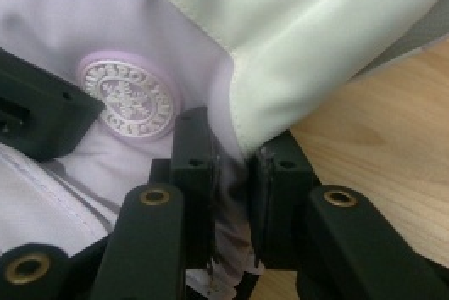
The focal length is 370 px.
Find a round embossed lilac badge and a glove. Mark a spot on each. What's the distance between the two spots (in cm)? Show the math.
Round embossed lilac badge: at (136, 94), depth ~ 9.0 cm
Glove: at (226, 17), depth ~ 7.5 cm
Difference across the image ~ 2.5 cm
Depth difference = 9.0 - 7.5 = 1.5 cm
Total distance = sqrt(difference across the image**2 + depth difference**2) = sqrt(2.5**2 + 1.5**2) = 2.9 cm
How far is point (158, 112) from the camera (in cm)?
9.2
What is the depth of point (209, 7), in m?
0.07
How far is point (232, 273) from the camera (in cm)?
10.1
